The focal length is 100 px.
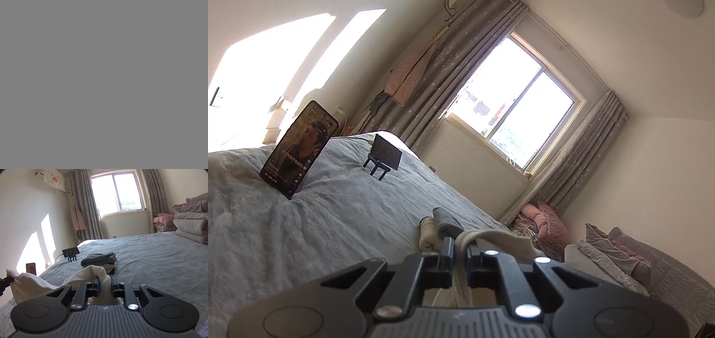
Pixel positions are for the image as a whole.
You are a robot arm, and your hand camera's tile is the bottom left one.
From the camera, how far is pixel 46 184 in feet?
4.237

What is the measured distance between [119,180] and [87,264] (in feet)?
8.799

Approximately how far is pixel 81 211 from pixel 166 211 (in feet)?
7.418

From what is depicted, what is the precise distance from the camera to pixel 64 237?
6.705 ft

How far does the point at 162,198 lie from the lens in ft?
6.118

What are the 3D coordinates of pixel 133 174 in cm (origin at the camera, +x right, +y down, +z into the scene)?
(80.5, -229.3, 194.7)

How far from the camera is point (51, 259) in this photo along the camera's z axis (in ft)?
5.020

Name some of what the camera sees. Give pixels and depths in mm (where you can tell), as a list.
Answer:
- grey bed (156, 260): 527 mm
- cream garment (90, 272)
- blue stand (72, 257): 808 mm

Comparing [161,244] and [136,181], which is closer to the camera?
[161,244]

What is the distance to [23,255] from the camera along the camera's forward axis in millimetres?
934

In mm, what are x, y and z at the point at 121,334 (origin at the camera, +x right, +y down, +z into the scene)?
(8, 38, 34)

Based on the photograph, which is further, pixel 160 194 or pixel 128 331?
pixel 160 194

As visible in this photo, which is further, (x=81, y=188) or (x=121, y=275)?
(x=81, y=188)

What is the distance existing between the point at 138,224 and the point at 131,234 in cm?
32.2

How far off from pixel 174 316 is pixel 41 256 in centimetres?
163.1

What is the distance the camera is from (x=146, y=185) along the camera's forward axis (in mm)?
1763

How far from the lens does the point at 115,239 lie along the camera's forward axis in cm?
140.7

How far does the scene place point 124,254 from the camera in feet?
2.369
